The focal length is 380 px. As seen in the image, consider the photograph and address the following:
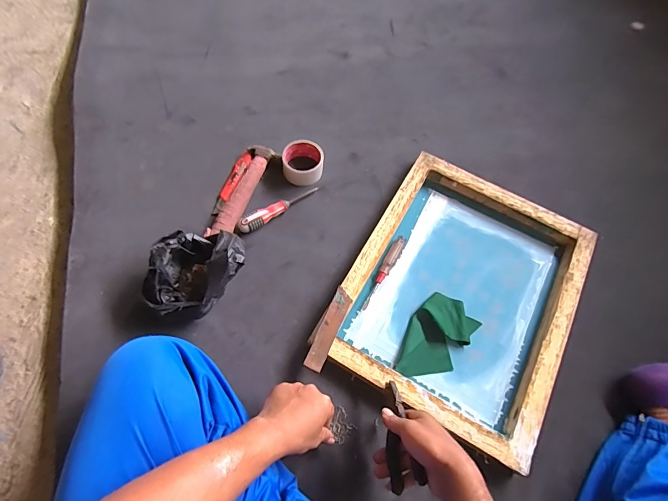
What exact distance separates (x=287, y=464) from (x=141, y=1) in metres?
1.102

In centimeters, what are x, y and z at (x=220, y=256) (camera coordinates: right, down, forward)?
(-18.0, 0.9, 58.7)

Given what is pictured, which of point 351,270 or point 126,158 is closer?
point 351,270

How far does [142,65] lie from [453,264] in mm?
809

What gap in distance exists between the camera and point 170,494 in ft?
1.197

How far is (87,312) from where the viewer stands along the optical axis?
0.640 m

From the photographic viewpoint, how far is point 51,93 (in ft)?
2.848

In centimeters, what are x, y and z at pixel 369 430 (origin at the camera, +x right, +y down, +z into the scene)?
(5.6, 28.7, 60.8)

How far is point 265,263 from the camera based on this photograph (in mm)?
710

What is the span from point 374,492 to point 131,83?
92.6cm

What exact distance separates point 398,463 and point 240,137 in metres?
0.703

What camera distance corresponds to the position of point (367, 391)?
628 millimetres

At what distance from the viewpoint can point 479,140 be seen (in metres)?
0.872

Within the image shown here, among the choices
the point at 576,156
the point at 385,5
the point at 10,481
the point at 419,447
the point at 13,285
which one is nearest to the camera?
the point at 419,447

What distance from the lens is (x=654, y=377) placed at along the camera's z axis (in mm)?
620

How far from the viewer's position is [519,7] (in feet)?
3.308

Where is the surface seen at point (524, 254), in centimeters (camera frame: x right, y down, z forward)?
(36.5, 0.8, 75.5)

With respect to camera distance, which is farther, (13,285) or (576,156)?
(576,156)

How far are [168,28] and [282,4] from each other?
0.965ft

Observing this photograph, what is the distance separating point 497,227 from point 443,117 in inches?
11.18

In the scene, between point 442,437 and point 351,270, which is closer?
point 442,437

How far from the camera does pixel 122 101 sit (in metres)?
0.795

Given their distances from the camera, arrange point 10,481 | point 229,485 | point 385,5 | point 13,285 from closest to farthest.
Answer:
point 229,485
point 10,481
point 13,285
point 385,5
